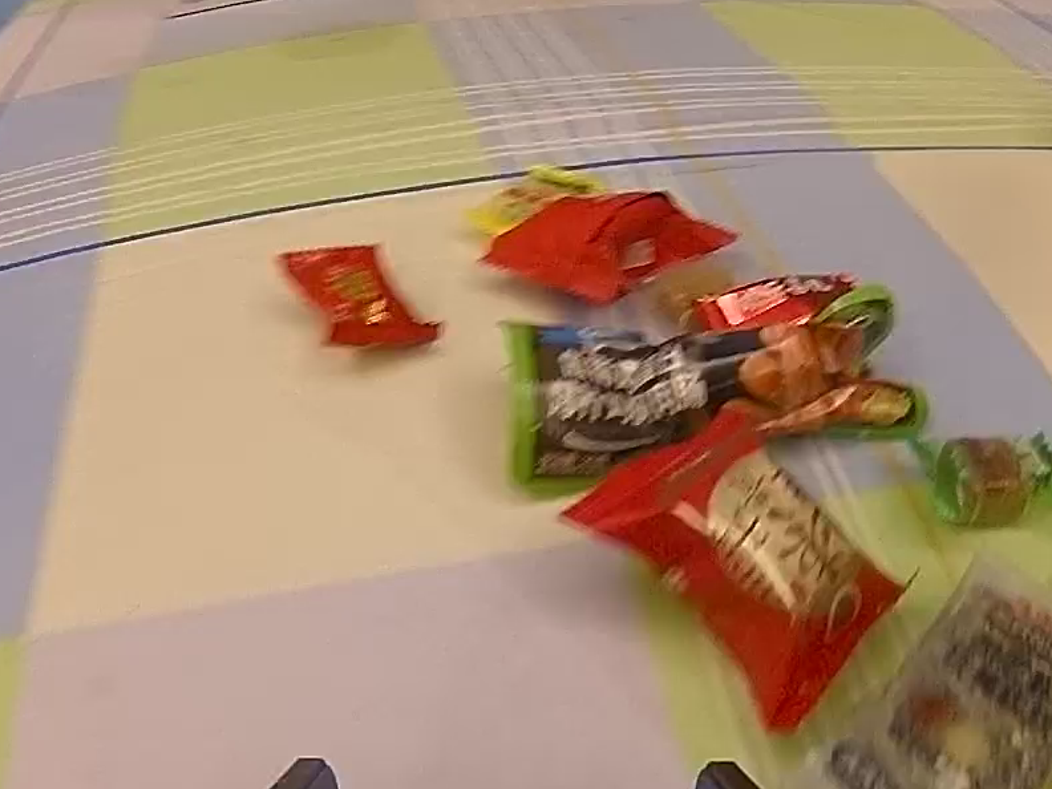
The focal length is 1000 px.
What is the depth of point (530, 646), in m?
0.22
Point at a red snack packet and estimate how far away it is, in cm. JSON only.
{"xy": [783, 589], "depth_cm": 19.0}
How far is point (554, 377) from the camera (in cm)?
23.8
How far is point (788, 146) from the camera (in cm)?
36.1
